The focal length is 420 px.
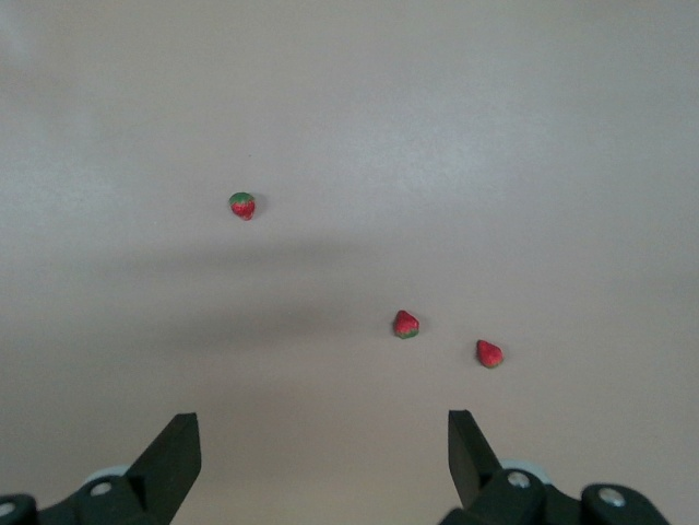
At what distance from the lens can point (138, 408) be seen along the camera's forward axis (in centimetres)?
60.6

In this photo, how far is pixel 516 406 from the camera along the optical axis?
598 mm

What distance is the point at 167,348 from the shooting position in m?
0.591

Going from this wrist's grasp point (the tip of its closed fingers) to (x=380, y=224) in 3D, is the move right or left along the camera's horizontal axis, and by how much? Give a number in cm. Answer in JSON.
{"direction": "right", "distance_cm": 4.8}

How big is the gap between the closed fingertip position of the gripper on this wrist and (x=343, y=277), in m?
0.409

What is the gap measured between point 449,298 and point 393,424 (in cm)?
20.1

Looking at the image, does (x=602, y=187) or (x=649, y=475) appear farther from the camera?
(x=649, y=475)

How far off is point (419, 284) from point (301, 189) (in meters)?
0.201

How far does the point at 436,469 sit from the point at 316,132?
0.504 metres

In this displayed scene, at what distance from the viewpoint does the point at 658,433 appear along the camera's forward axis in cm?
60.0

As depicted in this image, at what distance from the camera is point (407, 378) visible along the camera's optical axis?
59.4cm

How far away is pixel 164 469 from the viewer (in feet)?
0.401

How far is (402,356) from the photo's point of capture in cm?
58.8

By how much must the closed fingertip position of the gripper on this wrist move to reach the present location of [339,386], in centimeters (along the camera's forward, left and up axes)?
(43.4, 0.8, -11.3)

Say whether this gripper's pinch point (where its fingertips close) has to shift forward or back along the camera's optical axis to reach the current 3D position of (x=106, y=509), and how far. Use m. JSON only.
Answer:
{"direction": "back", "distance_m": 0.067}

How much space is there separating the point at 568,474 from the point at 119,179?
75.3 centimetres

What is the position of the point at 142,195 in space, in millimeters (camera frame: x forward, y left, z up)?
(556, 277, 91)

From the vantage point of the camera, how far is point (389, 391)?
59.7cm

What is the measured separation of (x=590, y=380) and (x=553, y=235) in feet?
0.702

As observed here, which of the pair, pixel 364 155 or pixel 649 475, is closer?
pixel 364 155

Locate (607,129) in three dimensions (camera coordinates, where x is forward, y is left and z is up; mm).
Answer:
(534, -326, 172)

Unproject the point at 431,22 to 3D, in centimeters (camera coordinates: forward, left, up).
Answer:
(51.7, -9.8, 29.8)

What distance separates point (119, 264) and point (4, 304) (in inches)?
7.00

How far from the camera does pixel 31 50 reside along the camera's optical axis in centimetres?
52.7
